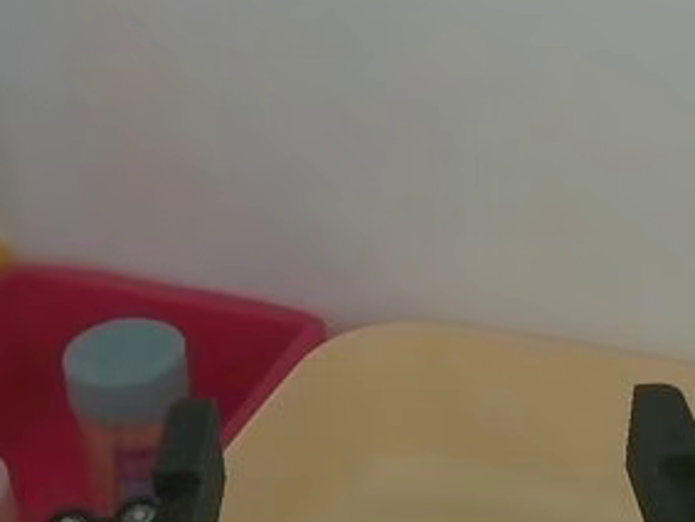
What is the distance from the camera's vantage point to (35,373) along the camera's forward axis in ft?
1.675

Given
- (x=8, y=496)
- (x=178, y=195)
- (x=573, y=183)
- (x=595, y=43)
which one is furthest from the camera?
(x=178, y=195)

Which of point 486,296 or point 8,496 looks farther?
point 486,296

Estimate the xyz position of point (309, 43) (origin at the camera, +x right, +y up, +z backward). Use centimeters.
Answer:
(-1.6, 9.3, -41.2)

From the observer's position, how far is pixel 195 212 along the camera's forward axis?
1.542ft

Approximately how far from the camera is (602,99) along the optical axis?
0.372 m

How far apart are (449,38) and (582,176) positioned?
78mm

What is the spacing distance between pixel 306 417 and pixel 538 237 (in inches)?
4.85

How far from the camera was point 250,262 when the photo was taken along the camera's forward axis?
0.469 m

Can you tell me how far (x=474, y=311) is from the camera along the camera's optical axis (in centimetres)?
43.4

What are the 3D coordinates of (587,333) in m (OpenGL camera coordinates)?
(0.104, -0.031, -0.416)

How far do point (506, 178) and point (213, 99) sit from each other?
0.138 meters

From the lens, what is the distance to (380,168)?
0.424 m

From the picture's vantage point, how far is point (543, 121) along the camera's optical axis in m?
0.386

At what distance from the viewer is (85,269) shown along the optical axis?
1.632 ft

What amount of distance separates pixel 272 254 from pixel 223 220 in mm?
29

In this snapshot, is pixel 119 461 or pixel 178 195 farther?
pixel 178 195

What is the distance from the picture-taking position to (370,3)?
0.393 meters

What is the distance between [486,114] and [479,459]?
15.6 cm

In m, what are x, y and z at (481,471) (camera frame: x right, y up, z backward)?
(0.061, -0.095, -0.437)

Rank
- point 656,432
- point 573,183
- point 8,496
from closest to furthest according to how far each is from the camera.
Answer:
point 656,432, point 8,496, point 573,183

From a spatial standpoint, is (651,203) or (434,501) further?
(434,501)

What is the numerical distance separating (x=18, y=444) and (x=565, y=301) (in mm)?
269
